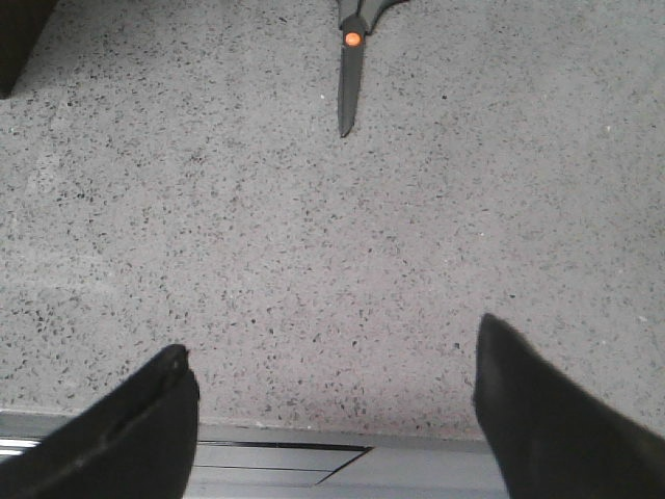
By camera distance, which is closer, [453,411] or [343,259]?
[453,411]

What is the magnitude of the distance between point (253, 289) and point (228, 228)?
3.8 centimetres

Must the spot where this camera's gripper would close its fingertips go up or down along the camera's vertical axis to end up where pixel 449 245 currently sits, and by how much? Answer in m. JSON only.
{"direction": "up", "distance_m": 0.027}

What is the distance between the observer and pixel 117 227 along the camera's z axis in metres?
0.269

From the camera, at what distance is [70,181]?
27.9cm

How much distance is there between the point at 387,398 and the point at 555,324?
0.333ft

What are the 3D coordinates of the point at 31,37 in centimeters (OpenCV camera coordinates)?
(-18.2, -12.2, 31.6)

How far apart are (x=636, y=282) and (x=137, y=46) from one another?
13.18 inches

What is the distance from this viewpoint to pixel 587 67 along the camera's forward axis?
1.243 ft

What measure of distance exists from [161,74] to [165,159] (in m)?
0.066

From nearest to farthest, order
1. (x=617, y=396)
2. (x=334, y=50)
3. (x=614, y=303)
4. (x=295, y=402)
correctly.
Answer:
(x=295, y=402), (x=617, y=396), (x=614, y=303), (x=334, y=50)

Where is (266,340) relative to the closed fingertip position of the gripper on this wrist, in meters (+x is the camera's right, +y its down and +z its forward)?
(-0.034, 0.018, 0.134)

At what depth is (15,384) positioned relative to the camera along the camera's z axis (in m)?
0.227

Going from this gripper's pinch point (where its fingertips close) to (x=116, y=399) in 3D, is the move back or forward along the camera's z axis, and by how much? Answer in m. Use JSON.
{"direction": "back", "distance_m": 0.028}

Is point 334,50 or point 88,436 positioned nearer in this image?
point 88,436

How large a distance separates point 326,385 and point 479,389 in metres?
0.137

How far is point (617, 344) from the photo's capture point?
0.273 meters

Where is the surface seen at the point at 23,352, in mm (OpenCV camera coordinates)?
(-139, 52, 234)

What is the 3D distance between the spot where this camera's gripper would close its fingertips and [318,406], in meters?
0.131

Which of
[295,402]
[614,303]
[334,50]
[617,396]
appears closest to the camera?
[295,402]

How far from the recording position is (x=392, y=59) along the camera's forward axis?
14.06 inches

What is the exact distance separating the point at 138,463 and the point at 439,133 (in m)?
0.284

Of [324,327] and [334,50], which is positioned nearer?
[324,327]

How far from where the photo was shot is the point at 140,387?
0.092 metres

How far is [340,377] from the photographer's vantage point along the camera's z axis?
0.246 meters

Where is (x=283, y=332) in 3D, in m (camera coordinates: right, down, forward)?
(-0.023, 0.047, 0.254)

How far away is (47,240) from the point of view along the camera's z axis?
10.27 inches
